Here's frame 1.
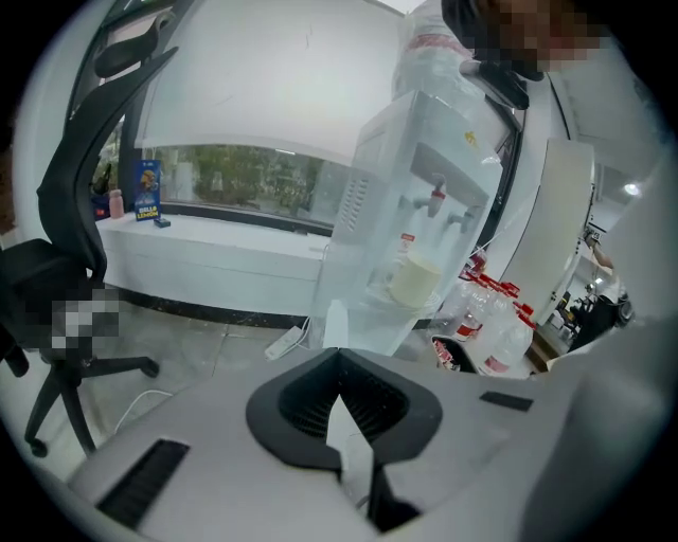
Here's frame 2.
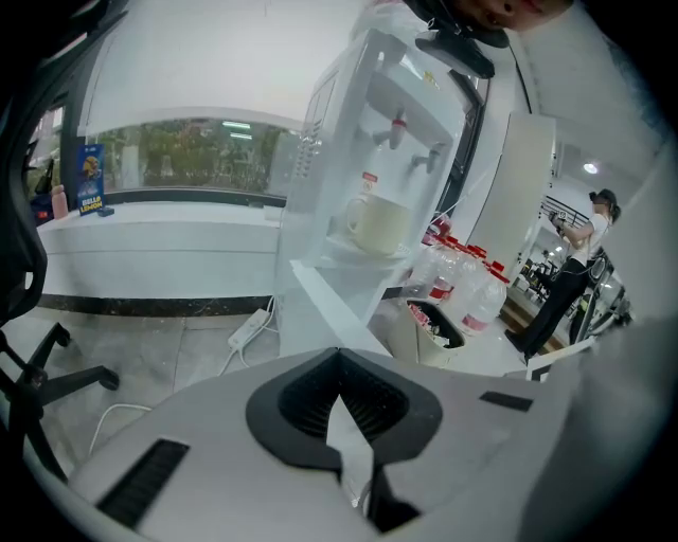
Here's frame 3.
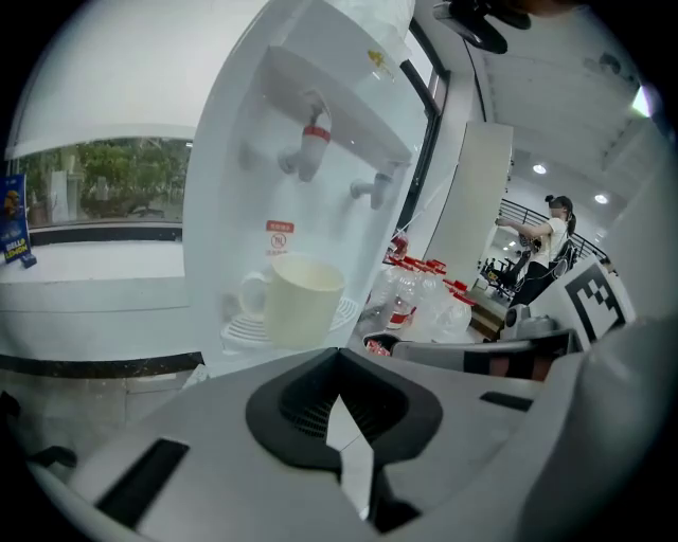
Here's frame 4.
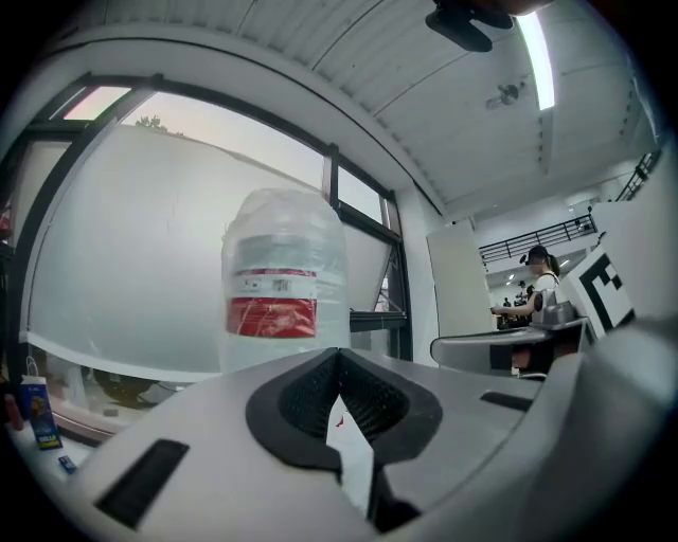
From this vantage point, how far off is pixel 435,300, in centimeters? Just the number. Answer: 124.1
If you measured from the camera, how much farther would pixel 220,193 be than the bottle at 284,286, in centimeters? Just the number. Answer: 44.5
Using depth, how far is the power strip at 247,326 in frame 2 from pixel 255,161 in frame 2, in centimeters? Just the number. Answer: 72.6
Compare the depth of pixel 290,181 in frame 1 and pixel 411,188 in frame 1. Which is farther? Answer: pixel 290,181 in frame 1
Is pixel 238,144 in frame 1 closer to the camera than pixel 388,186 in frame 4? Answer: Yes.
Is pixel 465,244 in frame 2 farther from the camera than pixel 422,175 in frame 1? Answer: Yes.
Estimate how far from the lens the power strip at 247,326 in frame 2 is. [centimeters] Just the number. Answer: 52.8
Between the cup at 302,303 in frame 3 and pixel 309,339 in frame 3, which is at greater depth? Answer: pixel 309,339 in frame 3
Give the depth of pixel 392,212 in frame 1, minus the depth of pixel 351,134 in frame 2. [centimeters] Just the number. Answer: 6.3
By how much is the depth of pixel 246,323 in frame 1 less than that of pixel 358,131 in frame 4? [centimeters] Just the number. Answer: 50.0
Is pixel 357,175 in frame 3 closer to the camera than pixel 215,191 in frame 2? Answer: Yes.
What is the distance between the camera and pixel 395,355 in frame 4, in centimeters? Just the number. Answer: 137.8
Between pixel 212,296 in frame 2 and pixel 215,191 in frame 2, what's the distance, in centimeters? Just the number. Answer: 45.8
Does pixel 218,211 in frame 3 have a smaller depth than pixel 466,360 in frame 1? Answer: Yes.
